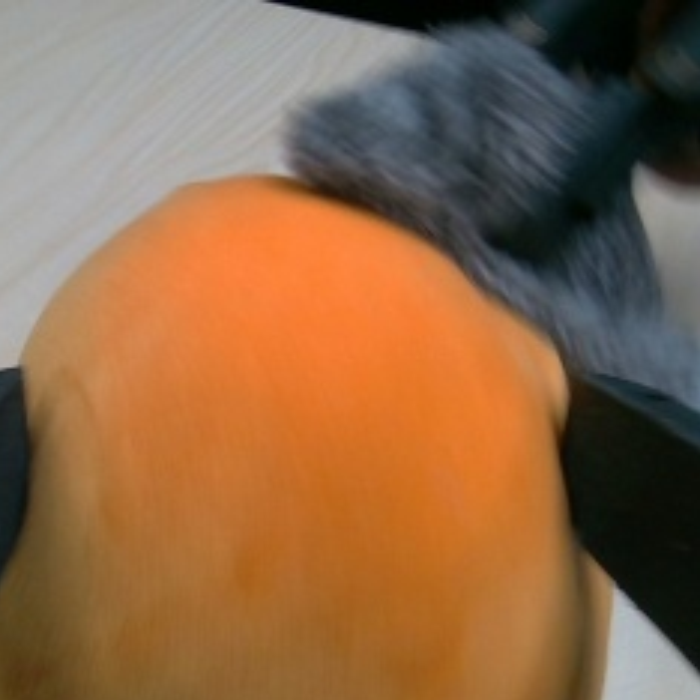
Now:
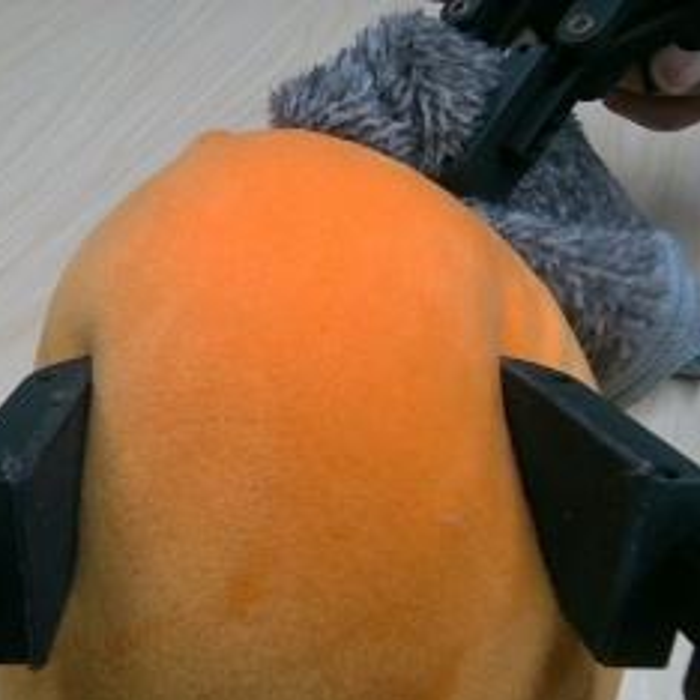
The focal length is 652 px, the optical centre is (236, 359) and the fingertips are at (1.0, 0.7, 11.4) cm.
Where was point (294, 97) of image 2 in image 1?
[311, 131]
